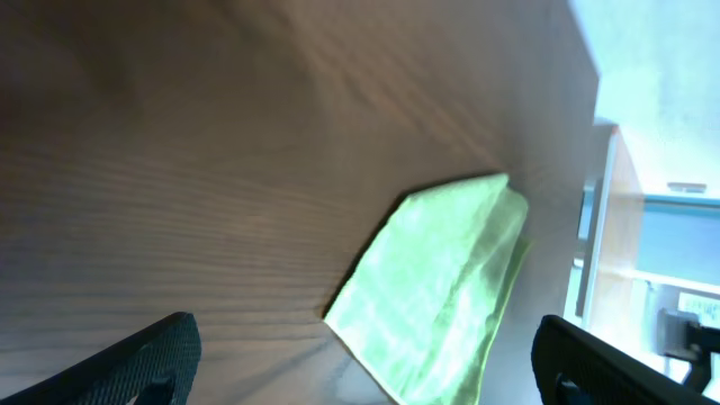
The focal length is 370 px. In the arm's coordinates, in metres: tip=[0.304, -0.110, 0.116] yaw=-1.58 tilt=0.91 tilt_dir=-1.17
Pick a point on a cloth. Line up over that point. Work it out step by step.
Cloth: at (413, 316)
Spot straight below the gripper: (160, 246)
Gap right in the picture ≈ 0.232 m
Gap up in the picture ≈ -0.116 m
Picture right, in the arm's axes = (cos(yaw), sin(yaw)) = (cos(-1.58), sin(-1.58)) = (-0.009, -1.000)
Picture up, in the arm's axes = (-sin(yaw), cos(yaw)) = (1.000, -0.009)
Move = gap right × picture right + gap up × picture up = 0.232 × (-0.009, -1.000) + (-0.116) × (1.000, -0.009) = (-0.118, -0.231) m
Target = tip + move = (0.304, -0.110) + (-0.118, -0.231) = (0.186, -0.341) m
Length of the move = √((-0.118)² + (-0.231)²) = 0.259 m
Lined up before the move (within 0.02 m)? 0.259 ≥ 0.02, so no
